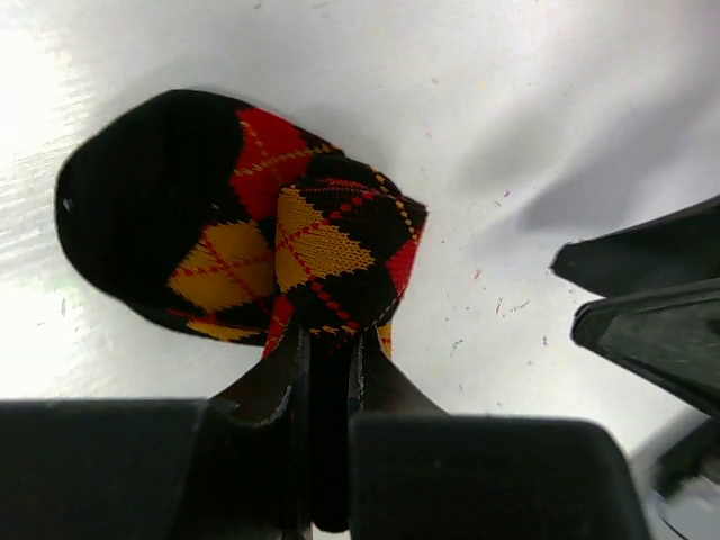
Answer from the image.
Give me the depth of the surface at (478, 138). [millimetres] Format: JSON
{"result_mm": 193}

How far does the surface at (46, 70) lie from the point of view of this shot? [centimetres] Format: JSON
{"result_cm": 12.3}

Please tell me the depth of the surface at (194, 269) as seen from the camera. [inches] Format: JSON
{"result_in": 5.8}

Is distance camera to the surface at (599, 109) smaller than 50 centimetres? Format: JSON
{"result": true}

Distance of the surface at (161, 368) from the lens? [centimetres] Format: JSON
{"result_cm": 16.7}

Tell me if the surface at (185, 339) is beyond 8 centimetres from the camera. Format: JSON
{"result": true}

